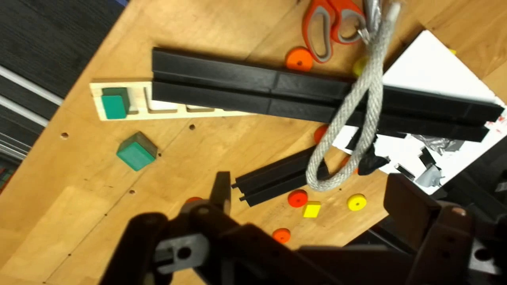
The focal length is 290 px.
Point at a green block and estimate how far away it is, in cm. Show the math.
Position in the image: (136, 152)
Opposite edges: (125, 140), (149, 163)
Size in pixels = sqrt((149 - 125)^2 + (163 - 140)^2) = 33 px
Actual size ≈ 4.5 cm
Distance = focal length * actual size / size in pixels = 290 * 4.5 / 33 = 39.5 cm
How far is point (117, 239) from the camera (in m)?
0.535
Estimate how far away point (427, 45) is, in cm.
38.8
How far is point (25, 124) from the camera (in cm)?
134.3
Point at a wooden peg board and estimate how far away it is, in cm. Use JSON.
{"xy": [147, 109], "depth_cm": 39.2}
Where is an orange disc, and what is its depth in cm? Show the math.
Position in the image: (298, 60)
Opposite edges: (286, 56), (312, 61)
Size in pixels = sqrt((312 - 286)^2 + (61 - 56)^2) = 26 px
Actual size ≈ 3.6 cm
Distance = focal length * actual size / size in pixels = 290 * 3.6 / 26 = 40.2 cm
